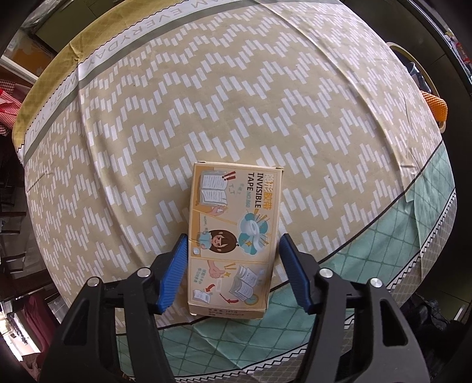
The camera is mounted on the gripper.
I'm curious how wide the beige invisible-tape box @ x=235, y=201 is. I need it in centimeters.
approx. 5.6 cm
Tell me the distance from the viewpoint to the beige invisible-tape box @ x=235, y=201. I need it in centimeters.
approx. 11.0 cm
